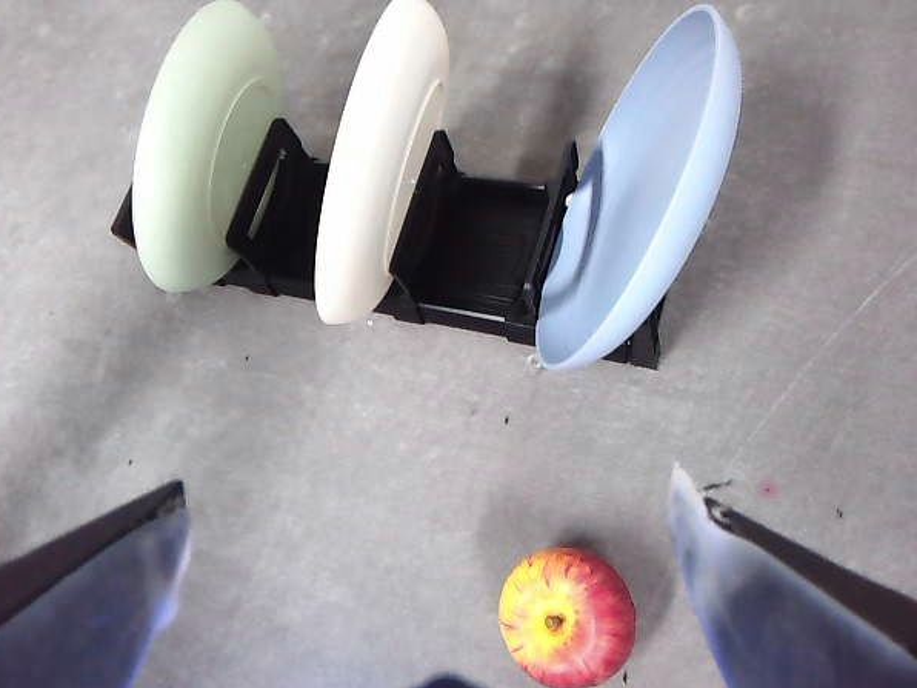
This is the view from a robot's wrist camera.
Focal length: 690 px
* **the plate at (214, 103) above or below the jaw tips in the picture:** above
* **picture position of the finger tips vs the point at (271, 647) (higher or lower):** higher
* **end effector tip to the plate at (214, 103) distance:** 0.367 m
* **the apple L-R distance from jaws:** 0.016 m to the right
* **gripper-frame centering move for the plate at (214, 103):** 0.133 m to the left and 0.069 m up
